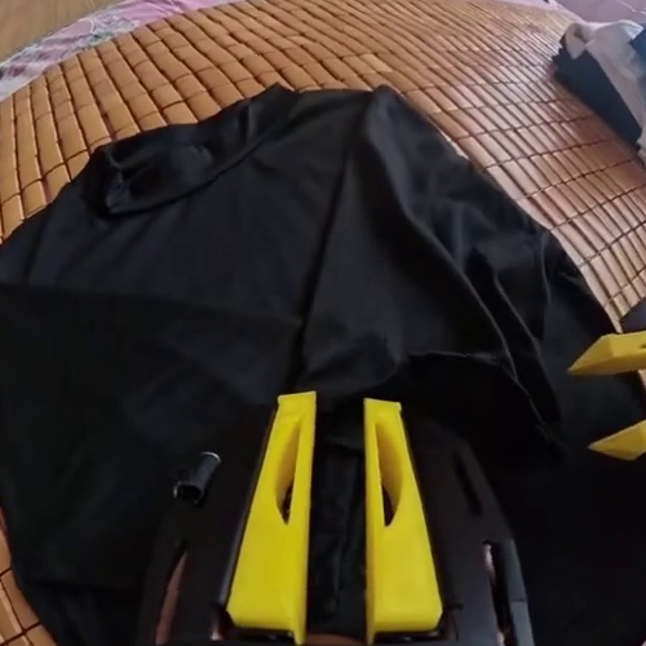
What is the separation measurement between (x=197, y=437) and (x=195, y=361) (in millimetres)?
44

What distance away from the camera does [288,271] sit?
23.3cm

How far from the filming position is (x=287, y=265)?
23.4 cm

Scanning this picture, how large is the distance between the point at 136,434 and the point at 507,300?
0.244 metres

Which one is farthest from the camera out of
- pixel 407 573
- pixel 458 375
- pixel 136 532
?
pixel 458 375

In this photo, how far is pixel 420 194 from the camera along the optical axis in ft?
0.882

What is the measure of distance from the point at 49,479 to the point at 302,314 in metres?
0.181

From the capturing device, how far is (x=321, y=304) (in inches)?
8.85

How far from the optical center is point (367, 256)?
242mm

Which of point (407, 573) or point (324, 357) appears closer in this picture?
point (407, 573)

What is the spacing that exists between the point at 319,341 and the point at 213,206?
125 millimetres

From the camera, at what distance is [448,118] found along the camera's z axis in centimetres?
32.0

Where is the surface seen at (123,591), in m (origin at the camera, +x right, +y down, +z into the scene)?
(-0.110, 0.134, 0.141)

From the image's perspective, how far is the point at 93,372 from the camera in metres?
0.191

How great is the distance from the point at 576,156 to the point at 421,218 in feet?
0.851

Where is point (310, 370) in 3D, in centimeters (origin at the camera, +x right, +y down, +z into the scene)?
(-0.7, 2.6, 20.3)

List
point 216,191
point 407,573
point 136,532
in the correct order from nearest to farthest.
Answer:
point 407,573
point 136,532
point 216,191

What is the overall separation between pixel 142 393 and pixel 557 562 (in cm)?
27.9

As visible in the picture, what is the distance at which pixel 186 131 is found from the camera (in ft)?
0.891

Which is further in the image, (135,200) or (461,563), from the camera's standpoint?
(135,200)

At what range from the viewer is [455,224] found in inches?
10.21

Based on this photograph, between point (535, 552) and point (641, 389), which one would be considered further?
point (641, 389)

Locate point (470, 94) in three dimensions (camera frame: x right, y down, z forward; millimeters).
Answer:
(155, -260, 348)
